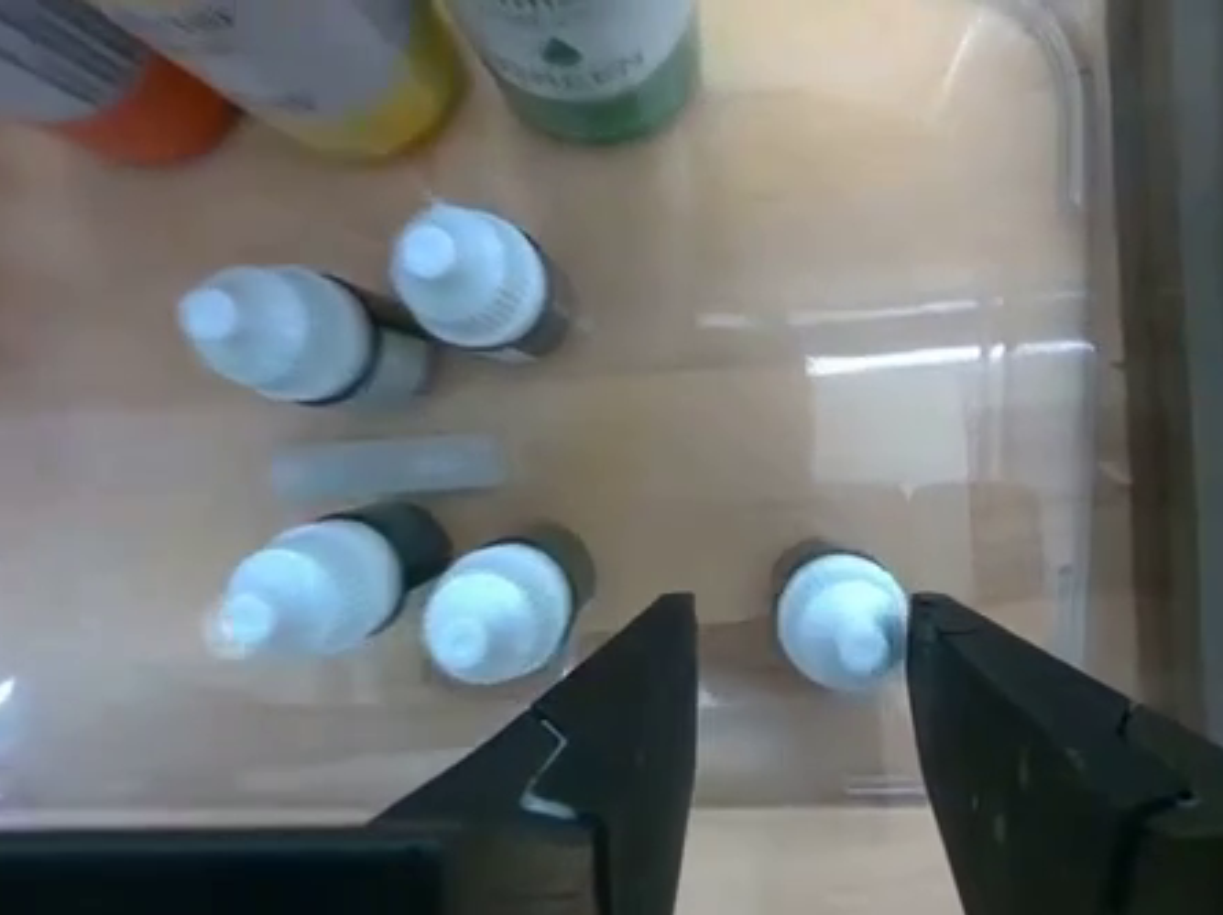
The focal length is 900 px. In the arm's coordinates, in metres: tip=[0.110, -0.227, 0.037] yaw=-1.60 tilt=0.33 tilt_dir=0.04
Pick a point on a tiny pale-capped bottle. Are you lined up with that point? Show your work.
Tiny pale-capped bottle: at (836, 616)
Going straight down, the gripper lands at: (813, 628)
Offset right in the picture ≈ 0.003 m
Offset up in the picture ≈ 0.001 m
Picture right, in the arm's axes = (cos(yaw), sin(yaw)) = (cos(-1.60), sin(-1.60)) = (-0.029, -1.000)
Picture up, in the arm's axes = (-sin(yaw), cos(yaw)) = (1.000, -0.029)
Move = offset right × picture right + offset up × picture up = 0.003 × (-0.029, -1.000) + 0.001 × (1.000, -0.029) = (0.001, -0.003) m
New position = tip + move = (0.110, -0.227) + (0.001, -0.003) = (0.111, -0.230) m
Length of the move = √(0.001² + (-0.003)²) = 0.003 m
Lined up (within 0.02 m)? 0.003 < 0.02, so yes
